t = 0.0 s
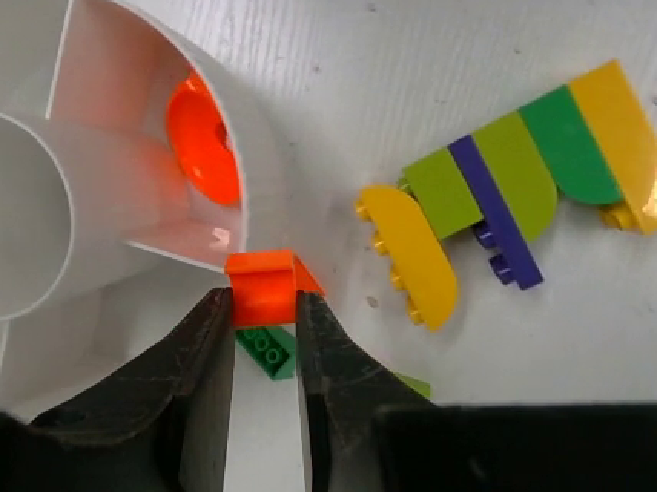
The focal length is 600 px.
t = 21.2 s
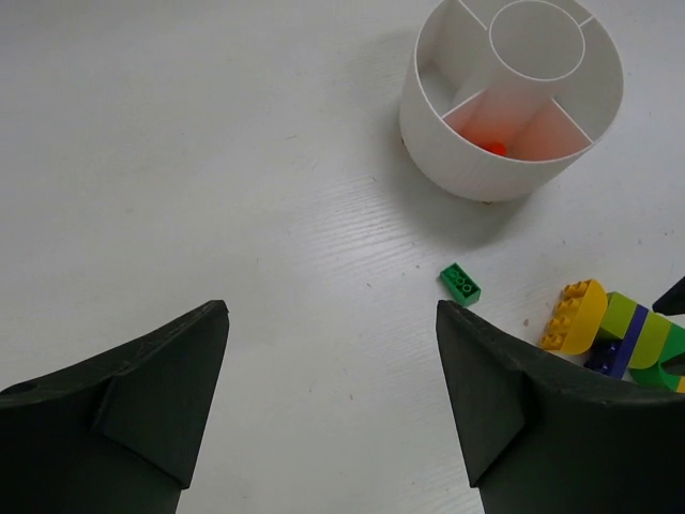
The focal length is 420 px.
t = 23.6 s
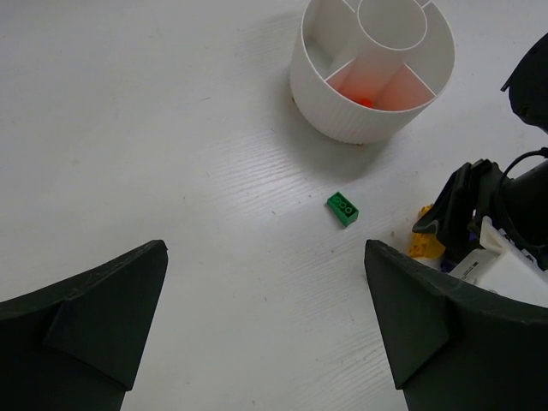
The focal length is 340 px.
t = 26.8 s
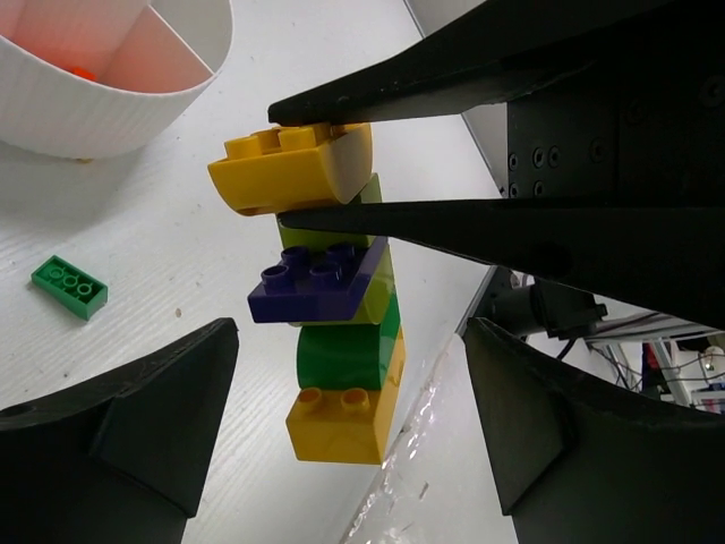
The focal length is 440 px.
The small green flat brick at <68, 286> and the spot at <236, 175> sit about 6.6 inches from each other.
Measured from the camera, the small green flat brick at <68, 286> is 9.0 inches away.
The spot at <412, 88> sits 4.1 inches from the camera.
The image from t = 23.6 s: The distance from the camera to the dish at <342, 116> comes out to 12.1 inches.
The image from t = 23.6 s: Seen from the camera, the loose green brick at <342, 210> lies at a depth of 13.8 inches.
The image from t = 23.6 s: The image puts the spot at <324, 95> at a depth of 11.7 inches.
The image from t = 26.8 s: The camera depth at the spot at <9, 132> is 8.3 inches.
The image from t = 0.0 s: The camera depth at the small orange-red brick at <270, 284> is 5.5 inches.
